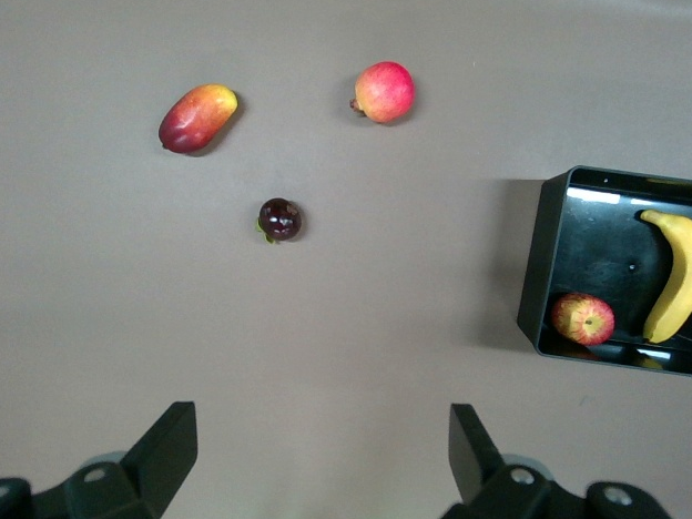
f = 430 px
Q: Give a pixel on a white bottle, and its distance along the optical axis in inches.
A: This image doesn't seem to have a white bottle in it.
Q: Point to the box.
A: (541, 258)
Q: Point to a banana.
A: (678, 275)
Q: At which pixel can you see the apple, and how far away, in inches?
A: (581, 318), 22.3in
